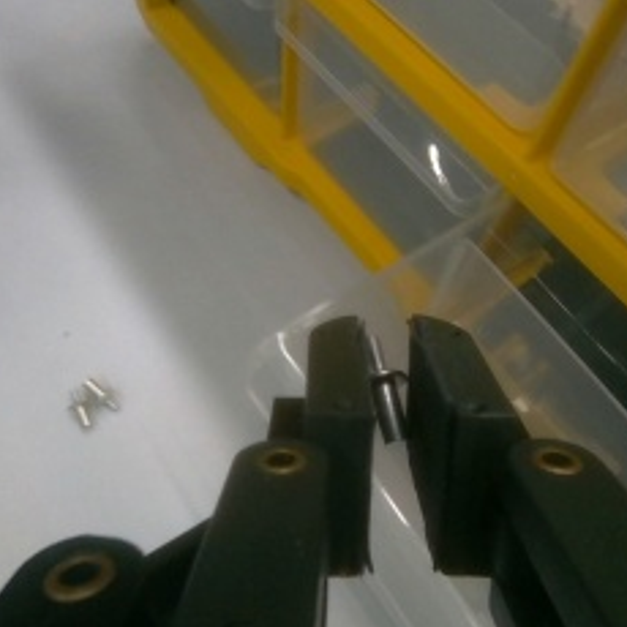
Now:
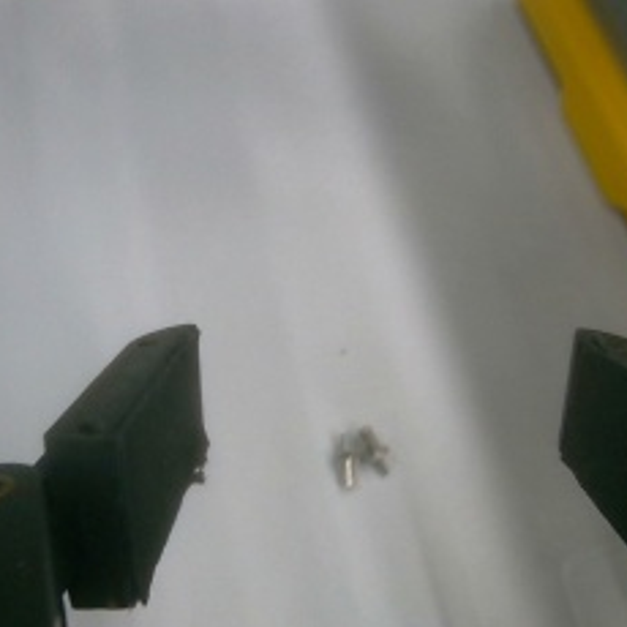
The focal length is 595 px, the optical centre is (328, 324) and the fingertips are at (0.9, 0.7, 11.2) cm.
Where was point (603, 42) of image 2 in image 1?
[217, 51]
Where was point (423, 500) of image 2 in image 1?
[154, 424]
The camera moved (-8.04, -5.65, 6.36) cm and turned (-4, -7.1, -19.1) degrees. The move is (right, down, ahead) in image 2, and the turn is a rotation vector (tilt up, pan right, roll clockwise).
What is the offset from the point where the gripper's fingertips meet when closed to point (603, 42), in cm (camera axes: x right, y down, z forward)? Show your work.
Match in image 1: (217, 51)
Lens distortion: small
Without the rotation = (217, 51) rotated by (4, 7.1, 19.1) degrees = (393, -9)
Parallax in x = 393 - 603 = -210 px
Pixels from centre = 393 - 328 = 65 px
Depth = (focal length · move right - pixels from centre · move ahead) / parallax = (595 · (-8.04) - 65 · 6.36) / (-210) = (-4783.8 - 413.4) / (-210) = -5197.2 / (-210) = 24.7 cm
Right of the camera = (x - centre x) · depth / focal length = (603 - 328) · 24.7 / 595 = 11.4 cm
Down from the camera = (y - centre y) · depth / focal length = (42 - 324) · 24.7 / 595 = -11.7 cm
From the fingertips = (right, down, depth) - fingertips = (11.4, -11.7, 24.7) - (0.9, 0.7, 11.2) = (10.5, -12.4, 13.5) cm
Would closing now pinch that exact spot? no
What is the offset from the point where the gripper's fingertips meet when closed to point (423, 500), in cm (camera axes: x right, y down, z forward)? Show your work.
Match in image 1: (154, 424)
Lens distortion: small
Without the rotation = (154, 424) rotated by (4, 7.1, 19.1) degrees = (216, 332)
Parallax in x = 216 - 423 = -207 px
Pixels from centre = 216 - 328 = -112 px
Depth = (focal length · move right - pixels from centre · move ahead) / parallax = (595 · (-8.04) - (-112) · 6.36) / (-207) = (-4783.8 - (-712.32)) / (-207) = -4071.48 / (-207) = 19.7 cm
Right of the camera = (x - centre x) · depth / focal length = (423 - 328) · 19.7 / 595 = 3.1 cm
Down from the camera = (y - centre y) · depth / focal length = (500 - 324) · 19.7 / 595 = 5.8 cm
From the fingertips = (right, down, depth) - fingertips = (3.1, 5.8, 19.7) - (0.9, 0.7, 11.2) = (2.2, 5.1, 8.5) cm
Would closing now pinch that exact spot? no
